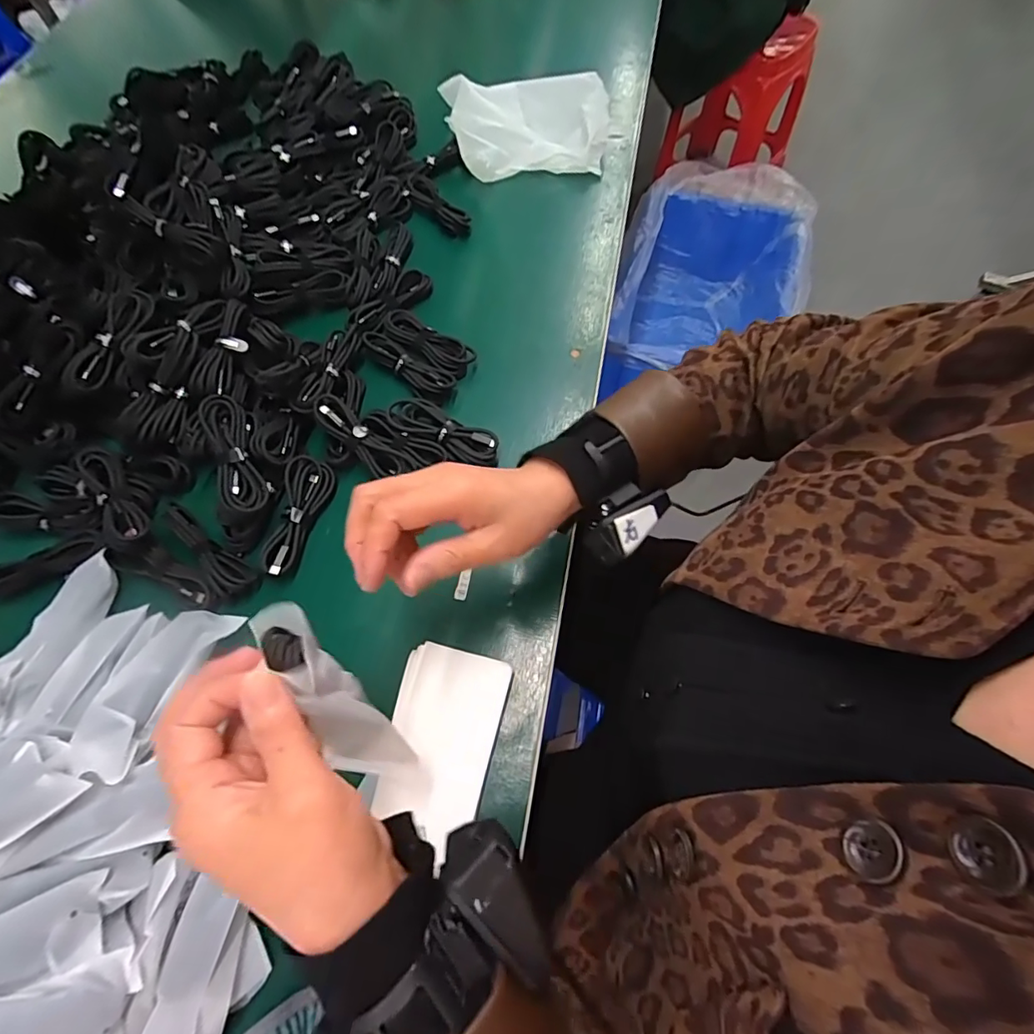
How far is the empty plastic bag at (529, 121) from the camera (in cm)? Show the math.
Edges: (449, 128), (610, 118)
True size ≈ 21.5 cm
Size in the image = √((610 − 449)² + (128 − 118)²) = 161 px
Focal length ≈ 500 px
Distance from the camera = focal length × true size / size in the image = 500 × 21.5 / 161 = 66.8 cm
